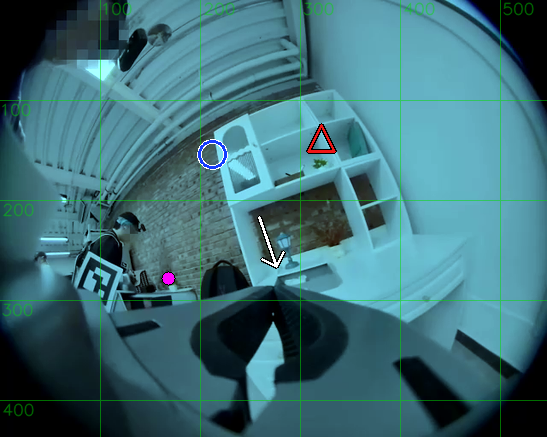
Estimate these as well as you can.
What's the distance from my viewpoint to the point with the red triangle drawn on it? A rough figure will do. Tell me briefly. 719 mm.
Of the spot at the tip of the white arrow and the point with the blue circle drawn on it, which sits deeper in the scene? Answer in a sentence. I think the point with the blue circle drawn on it.
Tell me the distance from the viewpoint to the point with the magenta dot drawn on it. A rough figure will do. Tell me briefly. Approximately 1205 mm.
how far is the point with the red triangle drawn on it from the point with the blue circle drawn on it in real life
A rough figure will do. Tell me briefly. Estimated: 1073 mm.
